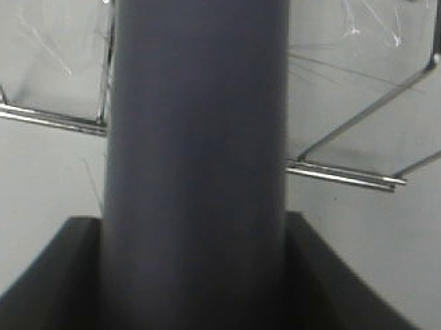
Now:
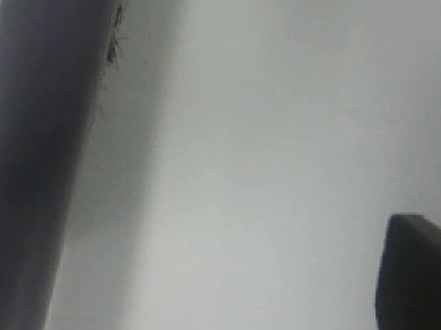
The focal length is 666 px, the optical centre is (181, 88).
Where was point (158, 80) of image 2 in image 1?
hidden
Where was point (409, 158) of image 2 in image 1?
out of view
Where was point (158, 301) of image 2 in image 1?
out of view
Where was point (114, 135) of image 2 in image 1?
out of view
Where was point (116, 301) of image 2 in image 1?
out of view
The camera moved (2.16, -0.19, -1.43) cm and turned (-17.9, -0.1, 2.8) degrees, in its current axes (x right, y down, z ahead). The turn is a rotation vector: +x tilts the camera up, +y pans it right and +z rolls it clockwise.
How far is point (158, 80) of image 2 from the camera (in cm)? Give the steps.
In image 1: hidden, so can't triangulate
Depth by eye ≈ 26.5 cm
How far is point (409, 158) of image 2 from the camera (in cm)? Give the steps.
In image 1: out of view, so can't triangulate
Depth by eye ≈ 27.7 cm
